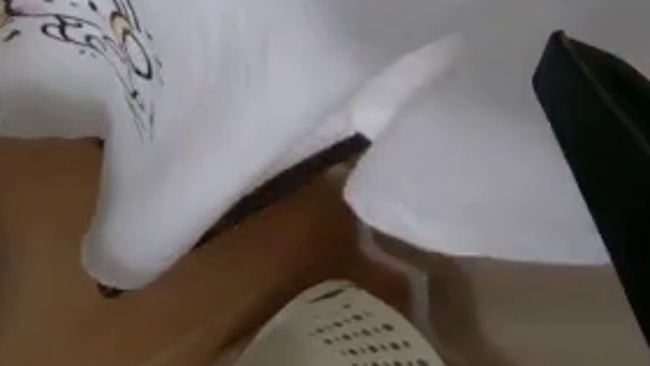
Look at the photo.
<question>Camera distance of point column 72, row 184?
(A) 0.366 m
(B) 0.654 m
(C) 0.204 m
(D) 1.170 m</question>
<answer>D</answer>
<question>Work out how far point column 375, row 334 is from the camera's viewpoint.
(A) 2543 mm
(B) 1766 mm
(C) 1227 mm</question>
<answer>C</answer>
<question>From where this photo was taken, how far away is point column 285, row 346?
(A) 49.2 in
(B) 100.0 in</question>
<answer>A</answer>
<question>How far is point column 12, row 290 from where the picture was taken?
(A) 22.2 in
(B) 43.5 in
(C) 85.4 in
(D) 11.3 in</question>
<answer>B</answer>
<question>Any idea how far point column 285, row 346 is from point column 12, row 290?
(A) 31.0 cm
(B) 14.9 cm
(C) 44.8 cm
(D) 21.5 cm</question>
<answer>C</answer>
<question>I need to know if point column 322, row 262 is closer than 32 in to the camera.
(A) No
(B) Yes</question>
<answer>A</answer>
